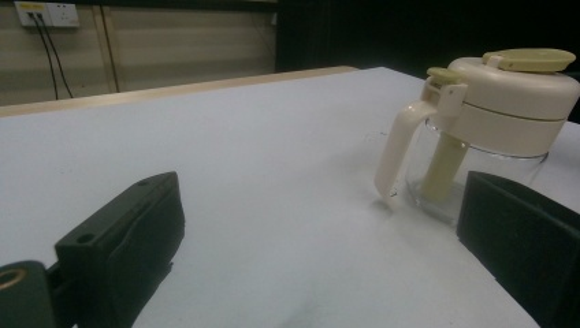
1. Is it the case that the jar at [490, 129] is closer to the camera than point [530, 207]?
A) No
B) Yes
A
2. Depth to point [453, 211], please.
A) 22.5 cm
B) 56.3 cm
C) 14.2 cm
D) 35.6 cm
A
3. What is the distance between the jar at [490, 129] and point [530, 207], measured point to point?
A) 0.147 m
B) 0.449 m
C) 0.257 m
A
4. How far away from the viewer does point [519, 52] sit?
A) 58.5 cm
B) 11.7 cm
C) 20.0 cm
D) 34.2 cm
C
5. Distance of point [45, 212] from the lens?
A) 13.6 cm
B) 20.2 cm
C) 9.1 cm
B
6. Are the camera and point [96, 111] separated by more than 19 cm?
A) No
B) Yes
B
